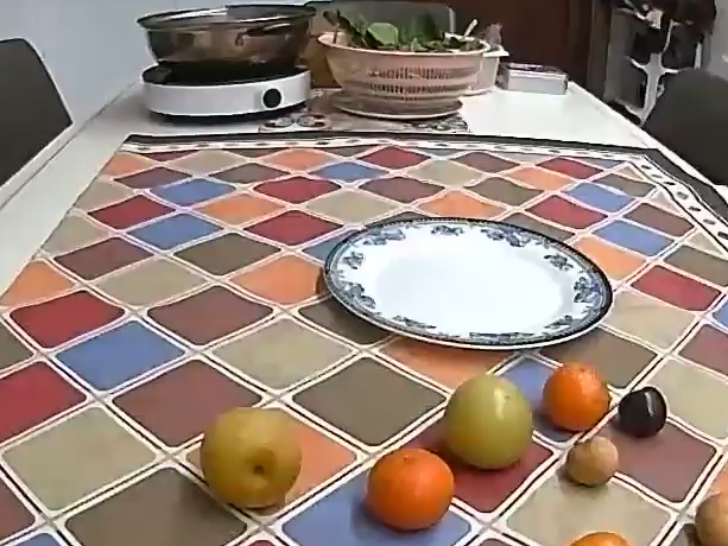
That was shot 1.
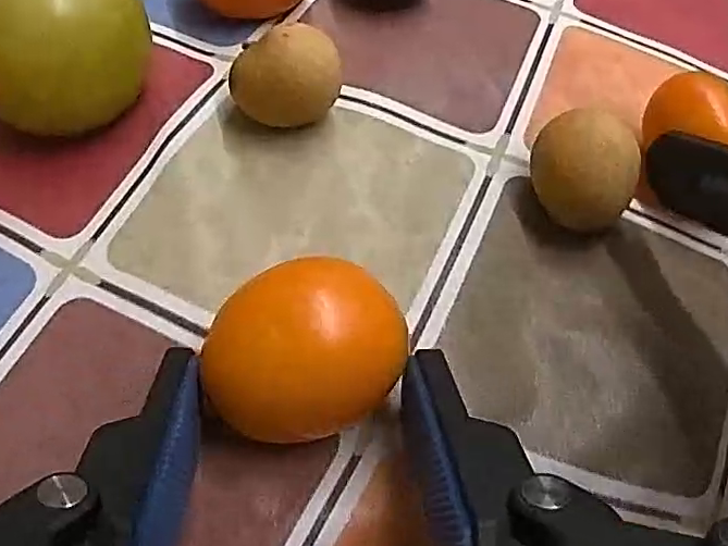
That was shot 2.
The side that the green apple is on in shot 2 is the left.
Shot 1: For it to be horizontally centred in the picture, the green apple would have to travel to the right.
